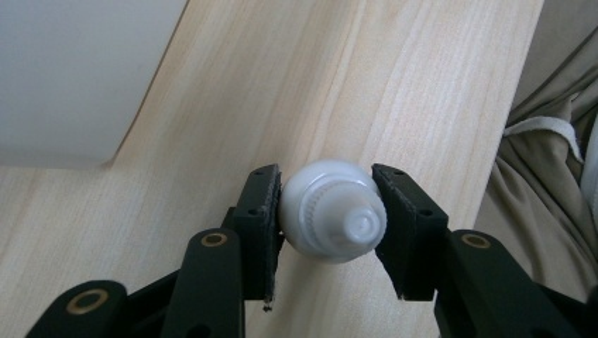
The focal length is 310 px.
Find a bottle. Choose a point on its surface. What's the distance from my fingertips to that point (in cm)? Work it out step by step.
Where the fingertips would meet: at (325, 189), depth: about 11.4 cm
Bottle: at (330, 209), depth: about 7.8 cm
Ahead = object depth - fingertip depth = 7.8 - 11.4 = -3.6 cm
Right of the fingertips: about -0.2 cm
Down from the fingertips: about 0.3 cm
Distance = sqrt(ahead^2 + right^2 + down^2) = sqrt((-3.6)^2 + (-0.2)^2 + 0.3^2) = 3.6 cm
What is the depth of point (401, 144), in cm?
14.4
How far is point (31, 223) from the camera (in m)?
0.131
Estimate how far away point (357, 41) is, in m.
0.145
